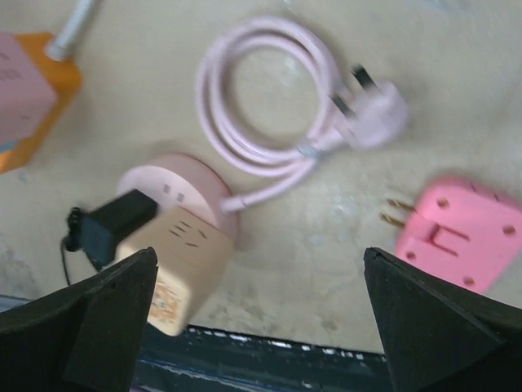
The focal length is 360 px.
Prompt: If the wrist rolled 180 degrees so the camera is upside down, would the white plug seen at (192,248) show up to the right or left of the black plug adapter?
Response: left

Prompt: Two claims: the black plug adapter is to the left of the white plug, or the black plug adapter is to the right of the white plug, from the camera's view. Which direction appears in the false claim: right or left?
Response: right

